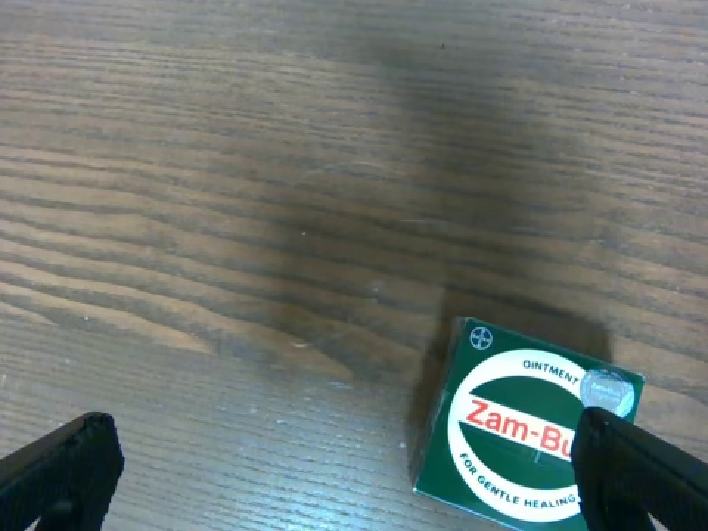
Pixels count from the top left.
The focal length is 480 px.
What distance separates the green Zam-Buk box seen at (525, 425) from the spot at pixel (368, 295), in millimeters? 76 millimeters.
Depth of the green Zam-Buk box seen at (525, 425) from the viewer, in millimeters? 161 millimeters.
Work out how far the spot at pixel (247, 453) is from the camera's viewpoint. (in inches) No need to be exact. 7 inches.
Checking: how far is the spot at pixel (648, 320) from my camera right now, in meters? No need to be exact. 0.19 meters.
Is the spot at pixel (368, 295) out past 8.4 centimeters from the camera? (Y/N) Y.
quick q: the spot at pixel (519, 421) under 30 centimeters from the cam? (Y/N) Y.
